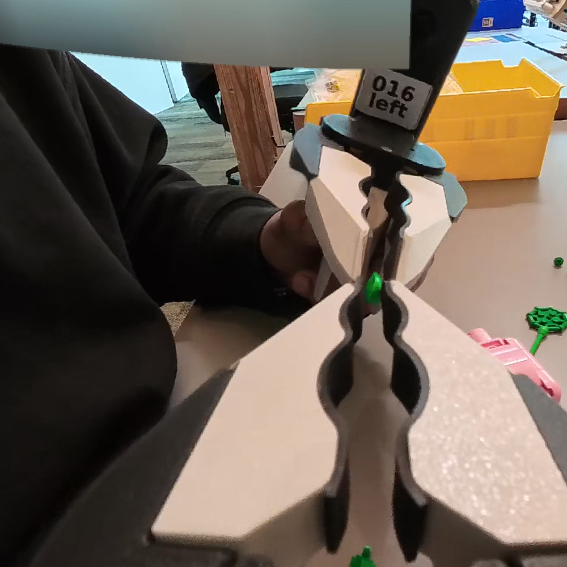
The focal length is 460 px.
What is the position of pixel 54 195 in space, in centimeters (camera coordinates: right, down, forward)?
(-11.8, -4.6, 28.6)

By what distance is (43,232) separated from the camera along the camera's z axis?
27.5 cm

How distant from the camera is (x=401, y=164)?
23.8cm

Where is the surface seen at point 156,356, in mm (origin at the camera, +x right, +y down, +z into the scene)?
(-74, 48, 305)

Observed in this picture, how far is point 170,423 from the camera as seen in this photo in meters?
0.09

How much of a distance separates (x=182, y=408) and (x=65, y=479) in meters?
0.18

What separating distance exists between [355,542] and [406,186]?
0.549 ft

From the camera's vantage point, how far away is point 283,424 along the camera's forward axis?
0.08 metres

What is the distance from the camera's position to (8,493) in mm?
218

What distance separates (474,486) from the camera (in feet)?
0.21

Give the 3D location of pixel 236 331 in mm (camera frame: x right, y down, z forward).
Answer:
(-30, 39, 362)

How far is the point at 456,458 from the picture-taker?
0.07 meters

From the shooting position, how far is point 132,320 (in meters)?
0.31

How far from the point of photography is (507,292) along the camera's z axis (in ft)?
1.10
